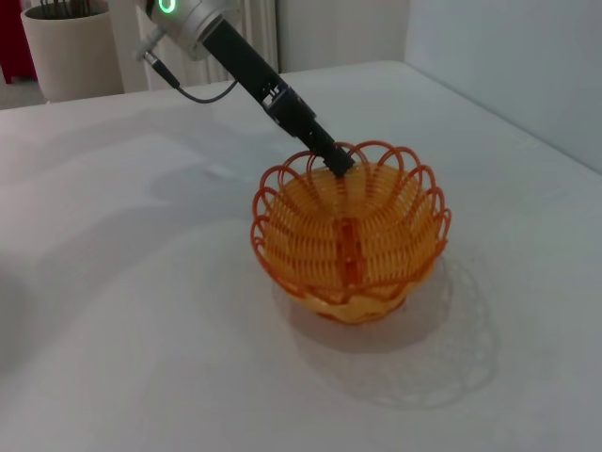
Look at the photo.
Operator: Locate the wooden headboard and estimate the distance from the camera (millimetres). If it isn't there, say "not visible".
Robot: not visible
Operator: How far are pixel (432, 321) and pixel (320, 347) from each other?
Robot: 74 mm
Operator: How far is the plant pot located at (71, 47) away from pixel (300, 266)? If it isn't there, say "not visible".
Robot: 1620 mm
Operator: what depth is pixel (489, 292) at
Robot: 382 mm
